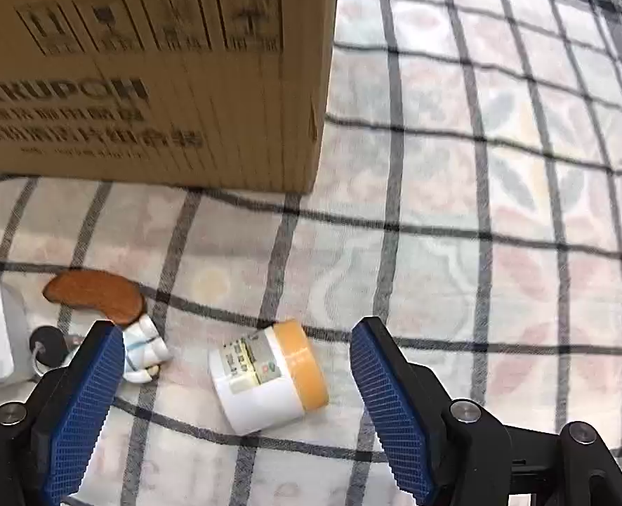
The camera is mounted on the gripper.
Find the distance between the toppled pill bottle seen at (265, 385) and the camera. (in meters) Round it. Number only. 0.16
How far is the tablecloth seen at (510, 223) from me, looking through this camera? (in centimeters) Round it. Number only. 22
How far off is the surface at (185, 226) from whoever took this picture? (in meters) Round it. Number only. 0.21
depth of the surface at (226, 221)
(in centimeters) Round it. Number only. 22
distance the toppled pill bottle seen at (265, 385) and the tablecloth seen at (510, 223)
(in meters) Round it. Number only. 0.16
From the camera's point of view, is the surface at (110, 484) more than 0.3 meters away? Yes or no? No.
